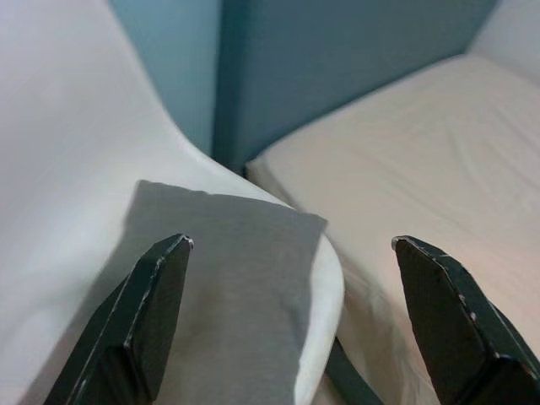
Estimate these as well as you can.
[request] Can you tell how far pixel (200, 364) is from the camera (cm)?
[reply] Maybe 30.8 centimeters.
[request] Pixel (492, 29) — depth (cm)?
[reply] About 97.7 centimeters.
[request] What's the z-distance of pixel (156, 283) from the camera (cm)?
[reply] I'd estimate 8.0 centimeters.
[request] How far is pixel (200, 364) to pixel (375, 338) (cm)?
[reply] I'd say 34.8 centimeters.
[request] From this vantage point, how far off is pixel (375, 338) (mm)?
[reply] Depth: 556 millimeters.
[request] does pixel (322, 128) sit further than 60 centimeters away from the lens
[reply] Yes
